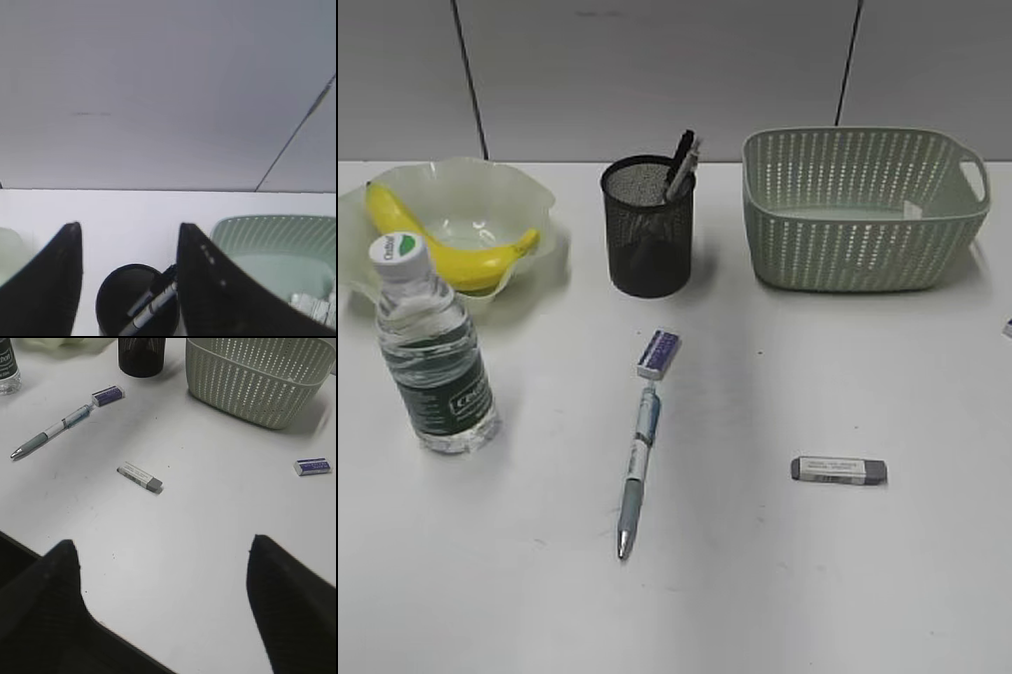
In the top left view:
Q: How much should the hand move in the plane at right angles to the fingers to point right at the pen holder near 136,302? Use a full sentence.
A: Depth aside, aligning with the pen holder near 136,302 needs a move of 11 millimetres to the right and 202 millimetres down.
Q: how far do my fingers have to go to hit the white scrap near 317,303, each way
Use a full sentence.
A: Along the gripper's own axes, the white scrap near 317,303 is offset from the fingertips by 231 millimetres to the right, 242 millimetres down and 229 millimetres forward.
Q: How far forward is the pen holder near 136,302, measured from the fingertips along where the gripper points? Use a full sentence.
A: For the fingertips to be even with the pen holder near 136,302, the arm must advance 188 millimetres.
